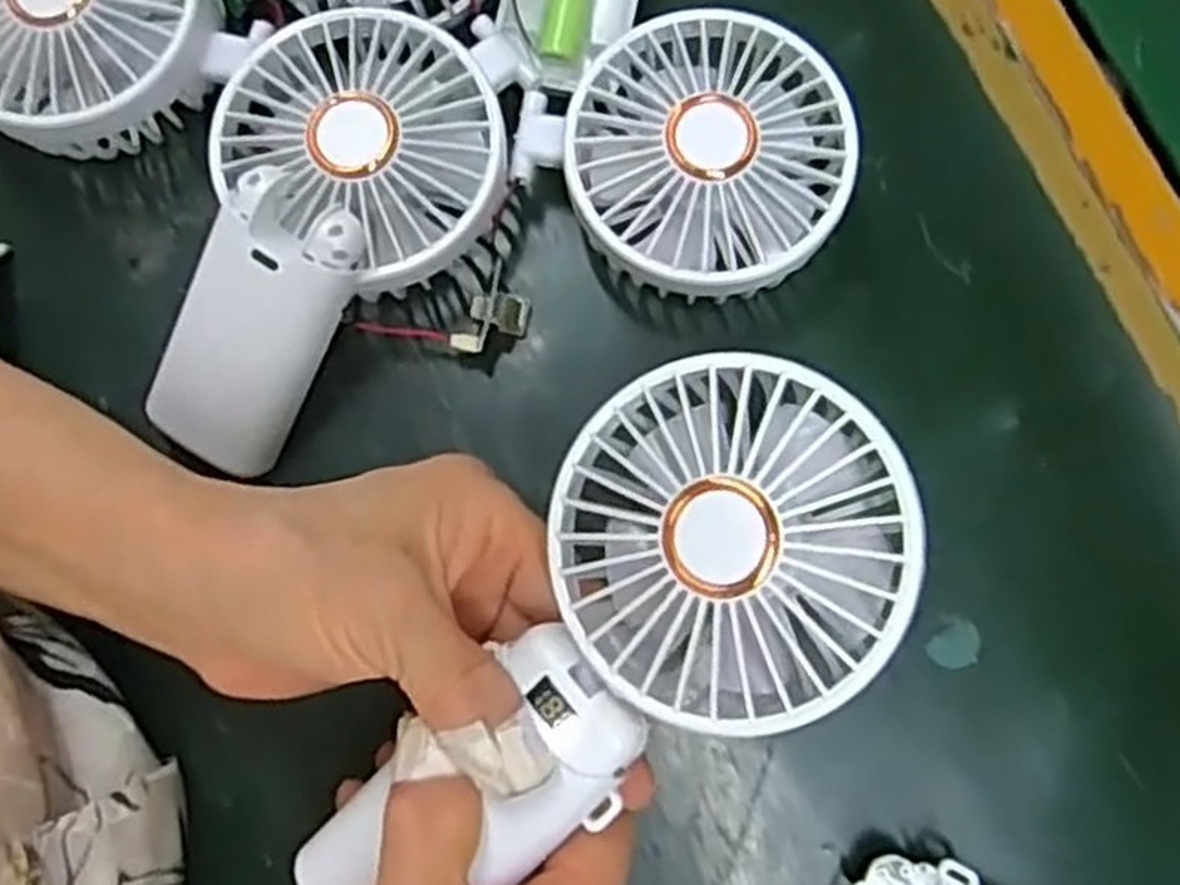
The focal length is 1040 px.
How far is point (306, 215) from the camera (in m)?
0.291
